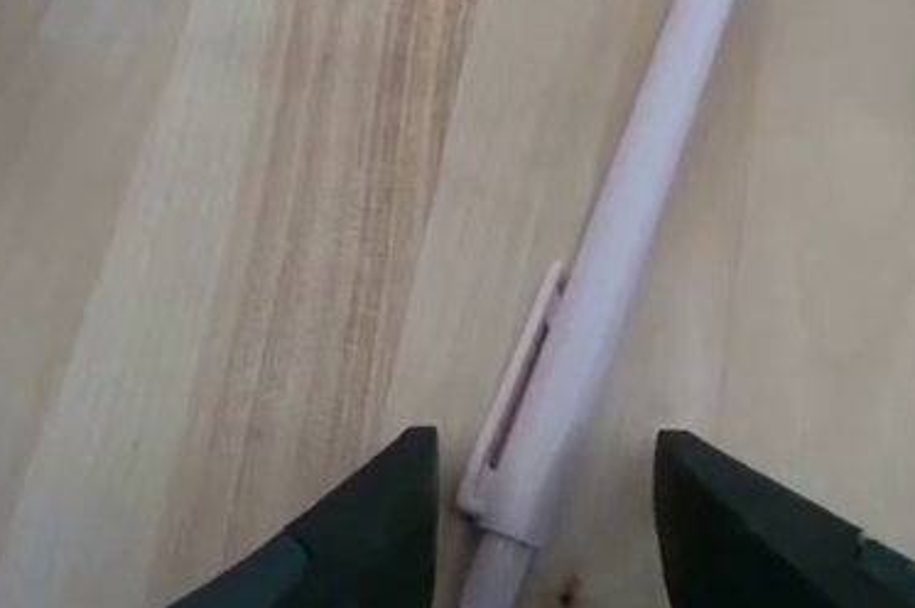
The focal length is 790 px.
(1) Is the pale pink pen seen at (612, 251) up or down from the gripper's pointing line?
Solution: Up.
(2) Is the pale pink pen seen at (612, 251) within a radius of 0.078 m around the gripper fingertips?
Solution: Yes.
